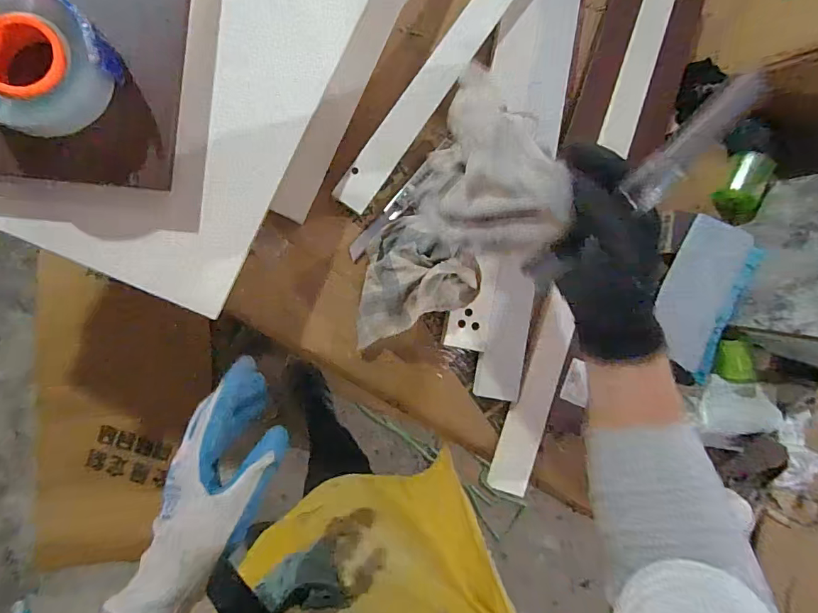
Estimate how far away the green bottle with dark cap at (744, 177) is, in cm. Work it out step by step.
Opposite edges: (758, 117), (735, 225)
Physical size: about 17.3 cm
Size in the image = sqrt((758 - 735)^2 + (225 - 117)^2) = 110 px
Focal length: about 440 px
Depth = focal length * physical size / size in the image = 440 * 17.3 / 110 = 69.2 cm
